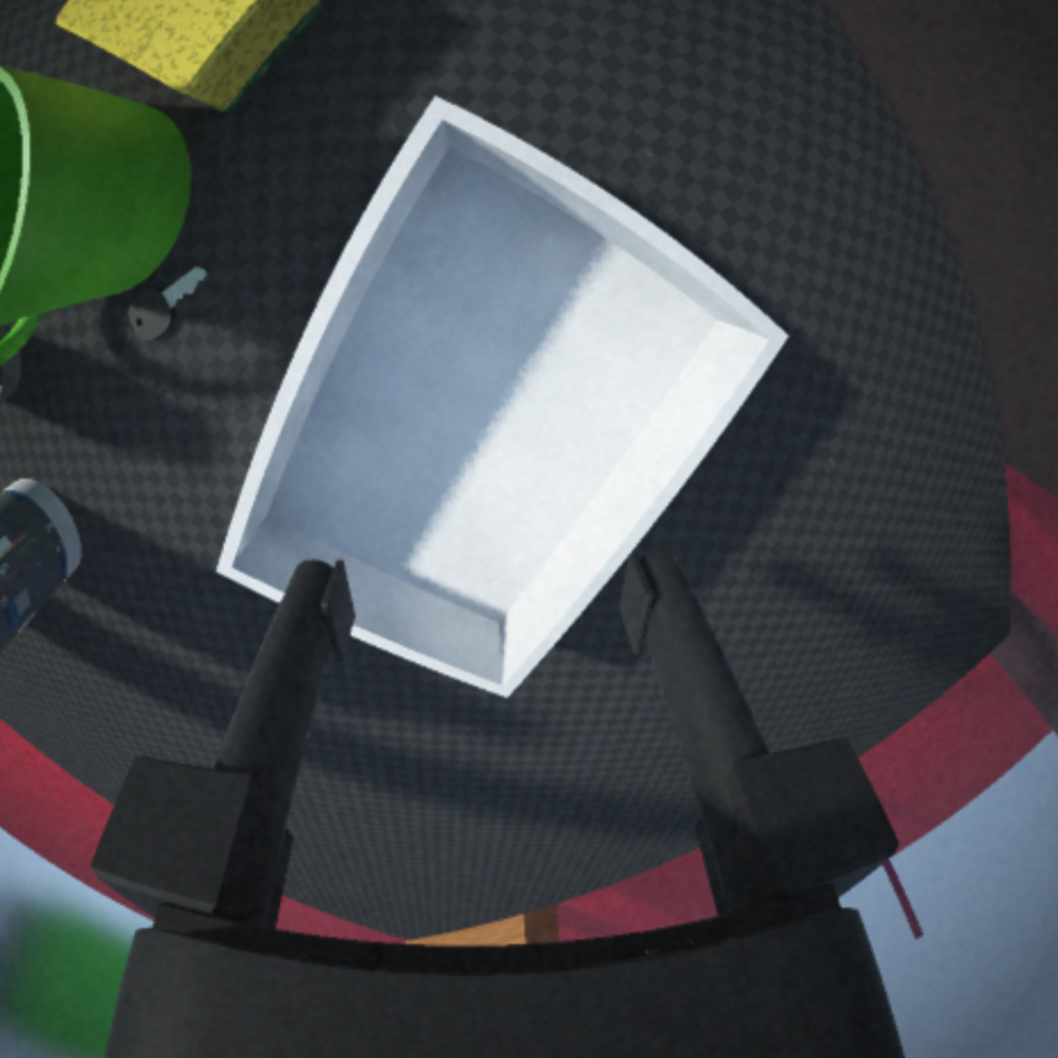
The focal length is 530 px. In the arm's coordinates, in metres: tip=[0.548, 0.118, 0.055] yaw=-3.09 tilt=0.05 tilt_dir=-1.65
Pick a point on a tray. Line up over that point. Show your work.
Tray: at (491, 404)
Spot straight below the gripper: (481, 424)
Error right in the picture ≈ 0.004 m
Error up in the picture ≈ 0.009 m
Picture right, in the arm's axes = (cos(yaw), sin(yaw)) = (cos(-3.09), sin(-3.09)) = (-0.999, -0.052)
Picture up, in the arm's axes = (-sin(yaw), cos(yaw)) = (0.052, -0.999)
Move = error right × picture right + error up × picture up = 0.004 × (-0.999, -0.052) + 0.009 × (0.052, -0.999) = (-0.004, -0.009) m
Goal = tip + move = (0.548, 0.118) + (-0.004, -0.009) = (0.544, 0.109) m
Length of the move = √((-0.004)² + (-0.009)²) = 0.010 m
Already lined up (within 0.02 m)? 0.010 < 0.02, so yes
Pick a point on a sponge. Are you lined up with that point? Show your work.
Sponge: at (201, 30)
Spot straight below the gripper: (481, 424)
Error right in the picture ≈ -0.094 m
Error up in the picture ≈ 0.168 m
Picture right, in the arm's axes = (cos(yaw), sin(yaw)) = (cos(-3.09), sin(-3.09)) = (-0.999, -0.052)
Picture up, in the arm's axes = (-sin(yaw), cos(yaw)) = (0.052, -0.999)
Move = error right × picture right + error up × picture up = -0.094 × (-0.999, -0.052) + 0.168 × (0.052, -0.999) = (0.103, -0.163) m
Goal = tip + move = (0.548, 0.118) + (0.103, -0.163) = (0.651, -0.045) m
Length of the move = √(0.103² + (-0.163)²) = 0.193 m
Lined up (within 0.02 m)? 0.193 ≥ 0.02, so no
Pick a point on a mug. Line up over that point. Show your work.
Mug: at (69, 217)
Spot straight below the gripper: (481, 424)
Error right in the picture ≈ -0.125 m
Error up in the picture ≈ 0.102 m
Picture right, in the arm's axes = (cos(yaw), sin(yaw)) = (cos(-3.09), sin(-3.09)) = (-0.999, -0.052)
Picture up, in the arm's axes = (-sin(yaw), cos(yaw)) = (0.052, -0.999)
Move = error right × picture right + error up × picture up = -0.125 × (-0.999, -0.052) + 0.102 × (0.052, -0.999) = (0.130, -0.095) m
Goal = tip + move = (0.548, 0.118) + (0.130, -0.095) = (0.678, 0.023) m
Length of the move = √(0.130² + (-0.095)²) = 0.161 m
Already lined up (within 0.02 m)? 0.161 ≥ 0.02, so no
